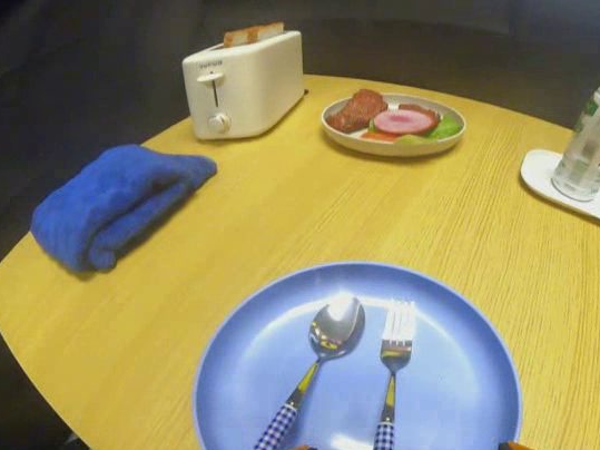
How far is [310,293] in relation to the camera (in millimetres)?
268

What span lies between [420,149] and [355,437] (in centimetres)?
37.2

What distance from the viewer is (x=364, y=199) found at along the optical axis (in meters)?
0.390

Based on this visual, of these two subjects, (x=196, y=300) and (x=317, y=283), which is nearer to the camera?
(x=317, y=283)

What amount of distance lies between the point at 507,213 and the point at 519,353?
197mm

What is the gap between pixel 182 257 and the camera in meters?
0.358

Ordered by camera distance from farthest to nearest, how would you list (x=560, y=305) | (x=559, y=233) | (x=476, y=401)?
(x=559, y=233) → (x=560, y=305) → (x=476, y=401)

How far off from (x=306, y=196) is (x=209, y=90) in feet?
0.806

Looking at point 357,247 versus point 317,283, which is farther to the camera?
point 357,247

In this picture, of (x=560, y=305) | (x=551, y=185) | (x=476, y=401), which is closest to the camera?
(x=476, y=401)

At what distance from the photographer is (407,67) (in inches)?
26.87

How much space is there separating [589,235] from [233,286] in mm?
378

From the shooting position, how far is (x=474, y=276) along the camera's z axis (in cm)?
28.5

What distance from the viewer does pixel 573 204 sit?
348 mm

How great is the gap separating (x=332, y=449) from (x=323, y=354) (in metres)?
0.074

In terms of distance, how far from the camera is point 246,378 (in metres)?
0.227

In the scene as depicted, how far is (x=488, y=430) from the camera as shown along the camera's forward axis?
162 mm

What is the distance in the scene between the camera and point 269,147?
20.30 inches

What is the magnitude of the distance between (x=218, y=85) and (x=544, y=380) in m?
0.537

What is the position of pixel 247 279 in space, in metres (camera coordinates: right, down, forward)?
(-0.047, 0.052, 0.318)

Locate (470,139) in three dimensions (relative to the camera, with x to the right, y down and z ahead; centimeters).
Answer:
(24.0, -15.9, 49.7)

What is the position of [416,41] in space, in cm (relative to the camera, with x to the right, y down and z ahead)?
(18.9, -43.9, 62.9)

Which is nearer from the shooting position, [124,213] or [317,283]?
[317,283]
